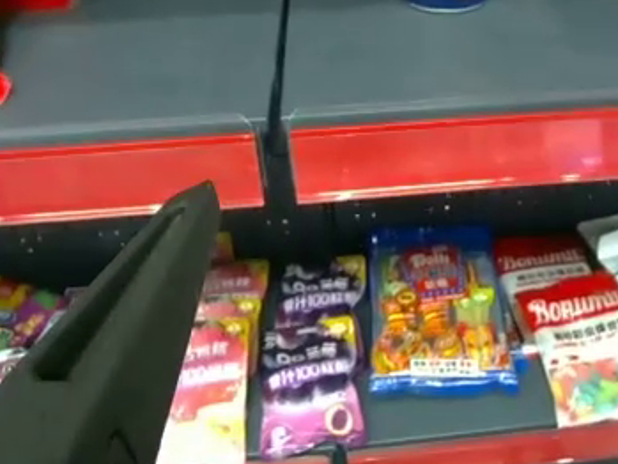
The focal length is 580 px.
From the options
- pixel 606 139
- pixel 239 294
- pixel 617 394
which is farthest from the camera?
pixel 239 294

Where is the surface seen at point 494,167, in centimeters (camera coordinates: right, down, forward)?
(10.2, -3.5, 30.5)

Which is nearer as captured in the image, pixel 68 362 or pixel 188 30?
pixel 68 362

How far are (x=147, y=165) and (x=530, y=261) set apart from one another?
52.9 cm

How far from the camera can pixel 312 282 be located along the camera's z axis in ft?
2.413

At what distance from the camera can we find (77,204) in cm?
33.6

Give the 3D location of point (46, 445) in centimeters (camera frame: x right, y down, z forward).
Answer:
(-3.0, 2.5, 7.3)

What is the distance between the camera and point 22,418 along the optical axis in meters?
0.077

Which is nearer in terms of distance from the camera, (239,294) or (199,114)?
(199,114)

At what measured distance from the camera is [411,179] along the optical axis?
1.022 feet

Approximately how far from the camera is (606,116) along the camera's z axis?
0.953 feet

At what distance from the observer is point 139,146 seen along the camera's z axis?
0.323 m

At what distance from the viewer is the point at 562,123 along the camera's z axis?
293mm

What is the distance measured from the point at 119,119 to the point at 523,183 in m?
0.223

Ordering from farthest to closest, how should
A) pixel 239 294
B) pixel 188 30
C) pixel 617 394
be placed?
pixel 239 294, pixel 617 394, pixel 188 30

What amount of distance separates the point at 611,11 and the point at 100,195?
1.127 ft

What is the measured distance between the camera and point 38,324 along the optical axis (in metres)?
0.778

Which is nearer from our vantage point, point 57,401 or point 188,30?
point 57,401

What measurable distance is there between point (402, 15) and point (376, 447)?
0.421m

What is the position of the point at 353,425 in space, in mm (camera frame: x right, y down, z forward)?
(47, 202, 597)

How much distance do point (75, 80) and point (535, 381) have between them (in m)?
0.519

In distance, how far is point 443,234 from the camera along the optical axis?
732mm
